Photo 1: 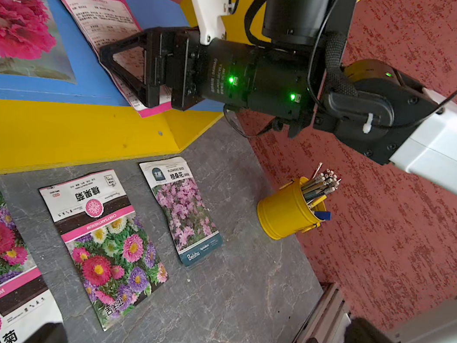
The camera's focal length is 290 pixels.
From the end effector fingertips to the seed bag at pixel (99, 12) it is 344 millimeters.
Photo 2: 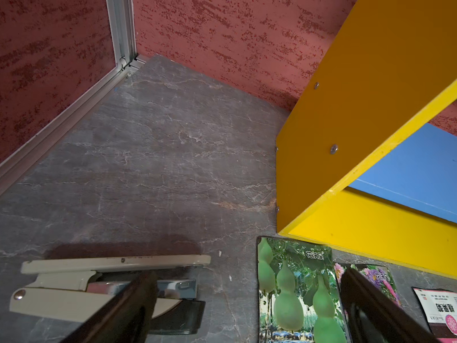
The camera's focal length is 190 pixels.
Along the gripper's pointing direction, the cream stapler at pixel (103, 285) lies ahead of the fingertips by 46 millimeters.
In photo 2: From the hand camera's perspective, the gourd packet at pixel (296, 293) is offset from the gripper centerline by 152 millimeters down.
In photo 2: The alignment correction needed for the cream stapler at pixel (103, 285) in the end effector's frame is 127 millimeters left and 73 millimeters down.
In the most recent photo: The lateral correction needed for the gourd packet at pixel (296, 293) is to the right.
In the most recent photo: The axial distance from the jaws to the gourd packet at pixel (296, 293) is 88 millimeters.
